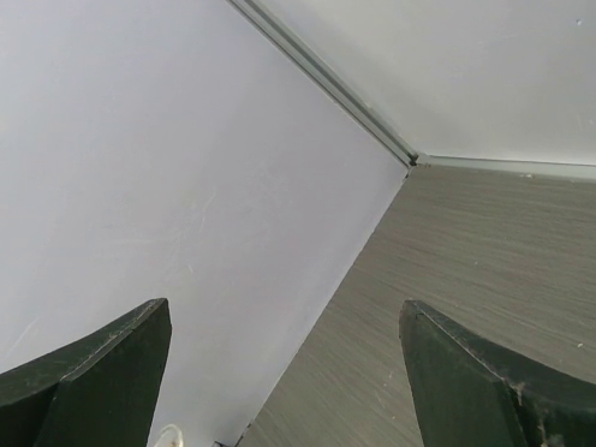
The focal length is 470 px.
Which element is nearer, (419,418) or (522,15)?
(419,418)

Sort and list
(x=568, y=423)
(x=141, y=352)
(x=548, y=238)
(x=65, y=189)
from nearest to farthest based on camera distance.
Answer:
(x=568, y=423) → (x=141, y=352) → (x=548, y=238) → (x=65, y=189)

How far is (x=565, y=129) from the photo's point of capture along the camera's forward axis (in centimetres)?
63.9

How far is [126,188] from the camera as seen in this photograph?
796mm

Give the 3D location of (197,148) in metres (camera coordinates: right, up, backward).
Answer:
(-0.176, 0.131, -0.837)

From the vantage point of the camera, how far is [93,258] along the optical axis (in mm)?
790

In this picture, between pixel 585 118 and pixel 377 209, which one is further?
pixel 377 209

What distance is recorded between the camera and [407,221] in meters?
0.889

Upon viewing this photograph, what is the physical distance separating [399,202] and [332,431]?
450 mm

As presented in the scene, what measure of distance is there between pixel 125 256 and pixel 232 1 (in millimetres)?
470

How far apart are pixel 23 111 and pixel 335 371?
652mm

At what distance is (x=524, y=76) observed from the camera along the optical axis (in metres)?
0.594

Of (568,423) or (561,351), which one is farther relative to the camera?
(561,351)

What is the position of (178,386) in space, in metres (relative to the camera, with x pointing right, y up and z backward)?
(-0.231, -0.315, -0.890)

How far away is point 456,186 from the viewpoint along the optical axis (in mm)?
843

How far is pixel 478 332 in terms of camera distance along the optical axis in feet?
2.101

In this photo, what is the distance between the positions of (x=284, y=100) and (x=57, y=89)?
0.381m

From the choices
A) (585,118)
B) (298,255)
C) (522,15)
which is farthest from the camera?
(298,255)

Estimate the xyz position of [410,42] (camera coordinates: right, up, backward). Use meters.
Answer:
(0.156, 0.250, -0.671)

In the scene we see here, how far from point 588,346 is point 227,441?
717 millimetres

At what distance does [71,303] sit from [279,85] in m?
0.531

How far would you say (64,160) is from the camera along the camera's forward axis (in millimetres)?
748

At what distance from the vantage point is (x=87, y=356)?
0.094 m
